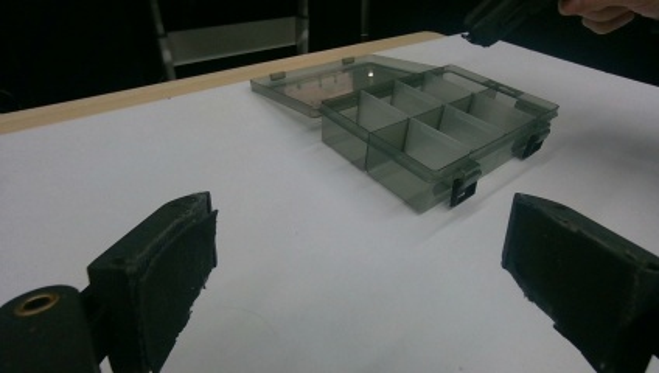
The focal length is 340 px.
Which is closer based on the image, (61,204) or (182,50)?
(61,204)

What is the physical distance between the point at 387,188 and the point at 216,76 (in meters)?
0.319

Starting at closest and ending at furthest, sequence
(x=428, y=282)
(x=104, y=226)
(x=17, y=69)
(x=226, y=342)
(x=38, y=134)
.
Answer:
(x=226, y=342)
(x=428, y=282)
(x=104, y=226)
(x=38, y=134)
(x=17, y=69)

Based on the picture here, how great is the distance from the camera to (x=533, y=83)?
0.475 metres

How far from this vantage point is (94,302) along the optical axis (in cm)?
6.0

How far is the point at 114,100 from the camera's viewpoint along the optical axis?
0.392 meters

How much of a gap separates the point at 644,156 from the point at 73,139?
56.1 centimetres

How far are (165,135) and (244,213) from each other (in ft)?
0.453

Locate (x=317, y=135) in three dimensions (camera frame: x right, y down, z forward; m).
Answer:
(-0.012, -0.050, 0.336)

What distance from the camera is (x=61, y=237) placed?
8.80 inches

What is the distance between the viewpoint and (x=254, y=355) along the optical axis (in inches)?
6.75

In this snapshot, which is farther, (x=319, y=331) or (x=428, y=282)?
(x=428, y=282)

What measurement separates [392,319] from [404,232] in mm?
70

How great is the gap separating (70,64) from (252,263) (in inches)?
62.39

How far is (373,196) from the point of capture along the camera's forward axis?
272 millimetres

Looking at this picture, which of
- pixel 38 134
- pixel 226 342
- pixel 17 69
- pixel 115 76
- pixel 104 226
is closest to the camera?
pixel 226 342

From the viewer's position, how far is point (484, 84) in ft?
1.225

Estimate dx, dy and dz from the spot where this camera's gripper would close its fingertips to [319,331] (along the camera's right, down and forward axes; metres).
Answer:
(-0.015, 0.072, 0.070)

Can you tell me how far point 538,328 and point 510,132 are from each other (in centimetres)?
15.7

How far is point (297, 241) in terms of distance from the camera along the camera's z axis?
231 millimetres

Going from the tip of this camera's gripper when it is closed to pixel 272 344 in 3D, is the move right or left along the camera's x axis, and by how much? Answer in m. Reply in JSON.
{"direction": "left", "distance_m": 0.040}

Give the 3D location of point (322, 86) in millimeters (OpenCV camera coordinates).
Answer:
(-9, -126, 422)

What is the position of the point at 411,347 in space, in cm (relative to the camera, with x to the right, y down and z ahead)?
(4.3, 8.6, 17.9)

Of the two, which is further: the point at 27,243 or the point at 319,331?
the point at 27,243

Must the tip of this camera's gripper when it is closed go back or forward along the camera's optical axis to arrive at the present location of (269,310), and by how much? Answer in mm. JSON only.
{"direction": "forward", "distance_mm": 78}

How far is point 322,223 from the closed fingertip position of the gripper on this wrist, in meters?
0.135

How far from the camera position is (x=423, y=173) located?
0.234m
